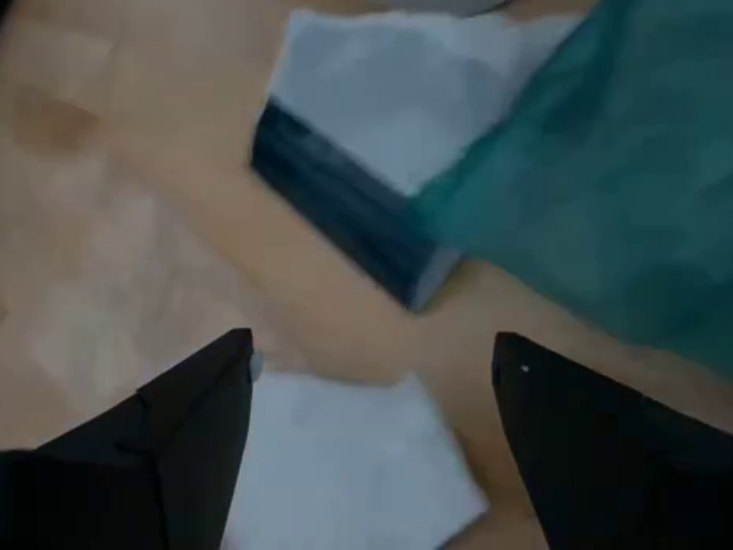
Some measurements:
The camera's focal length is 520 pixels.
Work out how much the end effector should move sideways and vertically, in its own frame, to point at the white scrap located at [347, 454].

Left: 4mm and down: 50mm.

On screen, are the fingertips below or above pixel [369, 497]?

Above.

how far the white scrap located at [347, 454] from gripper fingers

Approx. 58mm.

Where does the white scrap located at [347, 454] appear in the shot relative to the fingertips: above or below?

Below.

